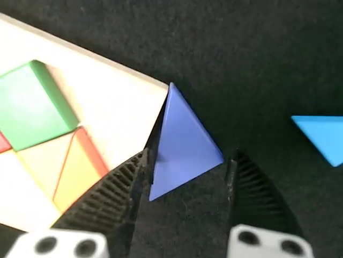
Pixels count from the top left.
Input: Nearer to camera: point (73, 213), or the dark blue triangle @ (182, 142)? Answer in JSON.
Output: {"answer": "point (73, 213)"}
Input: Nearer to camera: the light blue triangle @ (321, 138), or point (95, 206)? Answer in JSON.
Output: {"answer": "point (95, 206)"}
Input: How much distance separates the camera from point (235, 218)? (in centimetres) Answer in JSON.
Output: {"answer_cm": 8.5}
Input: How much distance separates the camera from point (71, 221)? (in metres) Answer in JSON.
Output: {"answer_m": 0.084}
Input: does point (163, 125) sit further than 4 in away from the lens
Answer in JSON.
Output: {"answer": true}
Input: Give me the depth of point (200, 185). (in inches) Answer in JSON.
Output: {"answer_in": 5.7}
